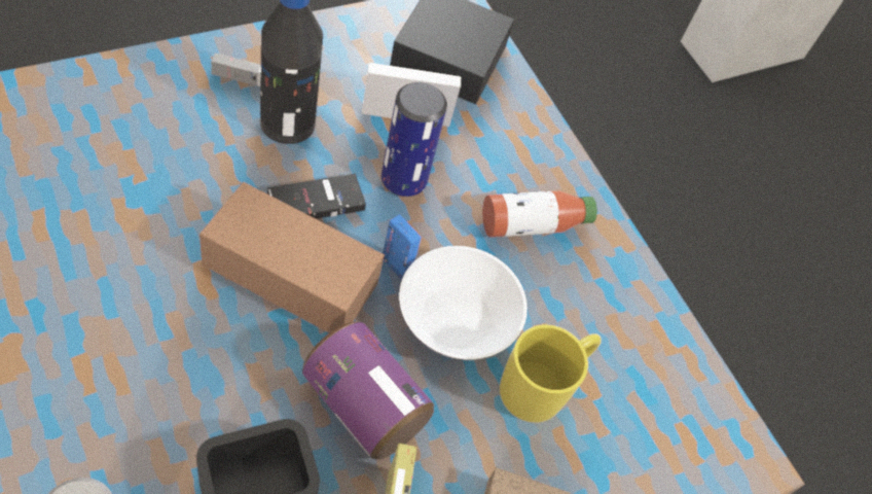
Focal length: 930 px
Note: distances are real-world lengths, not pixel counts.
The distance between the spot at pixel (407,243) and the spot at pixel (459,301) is 9 centimeters.
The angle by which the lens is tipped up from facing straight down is 35°.
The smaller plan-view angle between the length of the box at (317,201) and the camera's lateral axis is 18°.
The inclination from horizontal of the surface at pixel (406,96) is 1°.
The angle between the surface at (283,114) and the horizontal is 90°.
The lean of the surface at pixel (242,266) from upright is 0°.
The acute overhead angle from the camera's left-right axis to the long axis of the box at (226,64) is 11°.
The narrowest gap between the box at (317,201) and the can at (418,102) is 3 centimeters.
